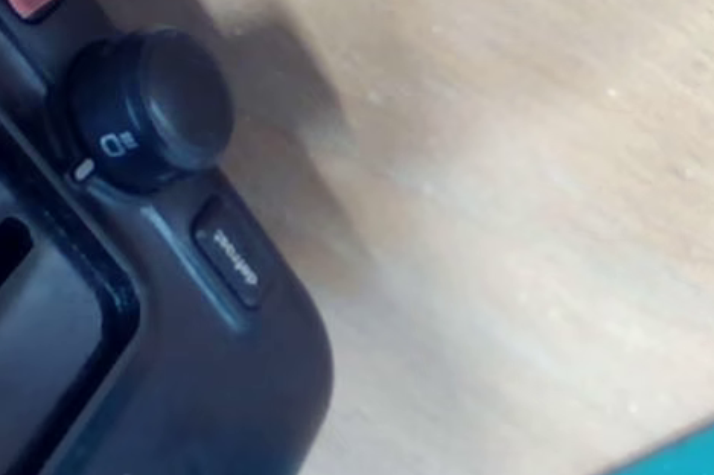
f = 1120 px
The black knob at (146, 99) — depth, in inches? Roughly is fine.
10 in
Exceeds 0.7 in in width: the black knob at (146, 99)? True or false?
true
